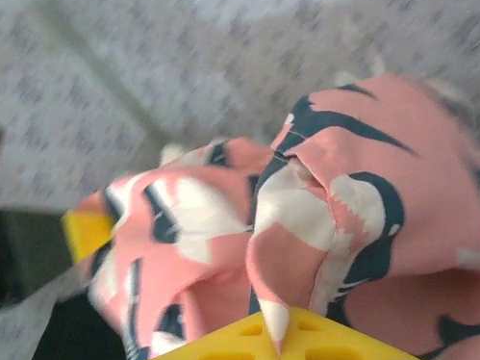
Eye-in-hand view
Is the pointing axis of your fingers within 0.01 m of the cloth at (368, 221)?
no
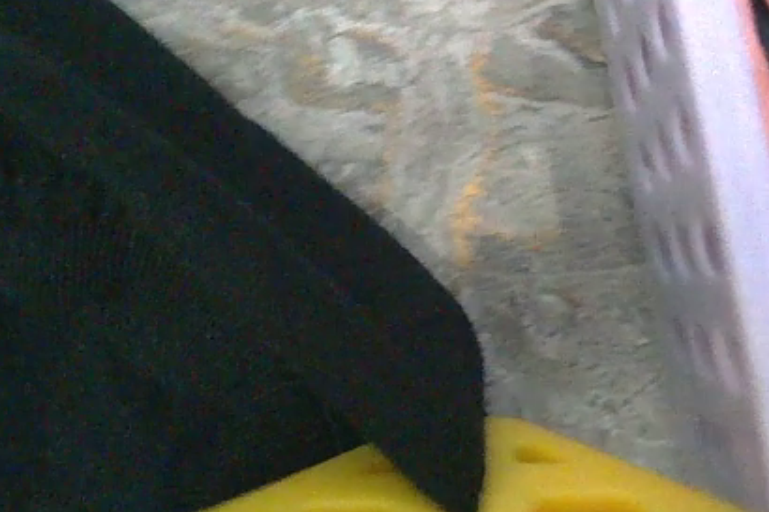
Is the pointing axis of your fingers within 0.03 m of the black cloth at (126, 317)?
no
